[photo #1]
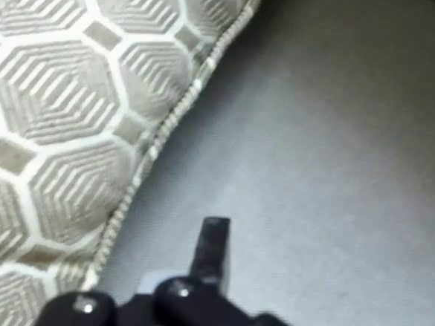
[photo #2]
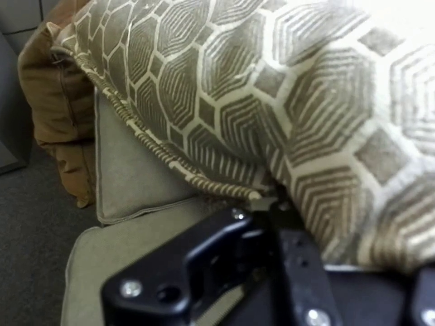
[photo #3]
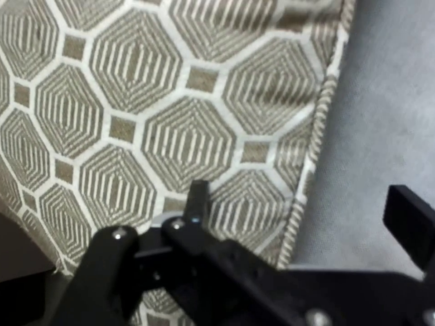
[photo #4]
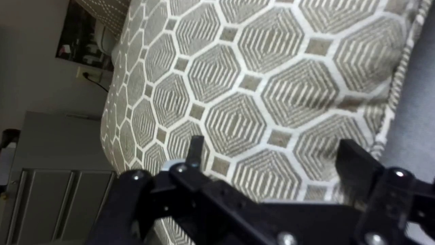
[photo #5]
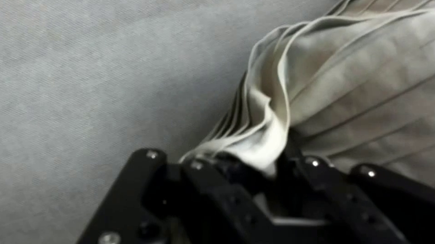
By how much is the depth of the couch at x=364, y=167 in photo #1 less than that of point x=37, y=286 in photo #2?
23.7 inches

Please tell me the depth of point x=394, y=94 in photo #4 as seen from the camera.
5.9 inches

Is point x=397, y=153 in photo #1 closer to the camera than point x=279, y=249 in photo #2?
no

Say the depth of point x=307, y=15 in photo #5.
10.5 inches

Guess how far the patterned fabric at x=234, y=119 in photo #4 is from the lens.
7.4 inches

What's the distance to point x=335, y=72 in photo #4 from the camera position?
6.4 inches

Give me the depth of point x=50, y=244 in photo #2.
39.7 inches

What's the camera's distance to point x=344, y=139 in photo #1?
12.9 inches

